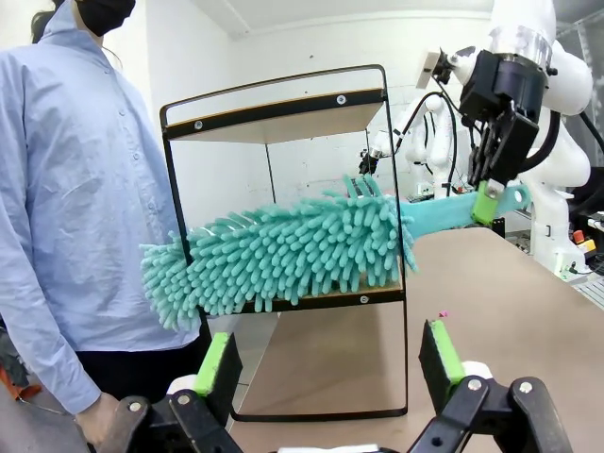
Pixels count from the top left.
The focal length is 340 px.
- Tell me the distance from the viewpoint to pixel (567, 185).
- 74.7 centimetres
- Tell me the distance from the viewpoint to the duster near (282, 255).
- 30.0 centimetres
- Tell me the distance from the viewpoint to pixel (308, 60).
- 334.6 centimetres
- Tell me the distance from the viewpoint to pixel (168, 137).
- 29.6 centimetres
- Tell me the distance from the viewpoint to pixel (19, 215).
- 34.0 centimetres
- Tell me the distance from the viewpoint to pixel (272, 296).
- 30.5 centimetres
